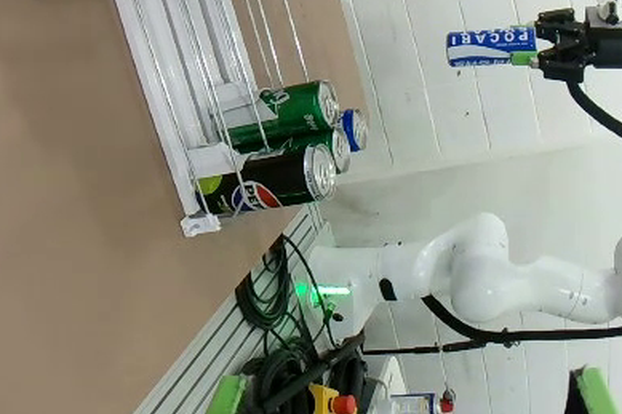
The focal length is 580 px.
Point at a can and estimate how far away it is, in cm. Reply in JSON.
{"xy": [298, 176], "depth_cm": 52.6}
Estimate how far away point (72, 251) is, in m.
0.43
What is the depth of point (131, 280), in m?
0.49
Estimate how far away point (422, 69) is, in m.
2.00
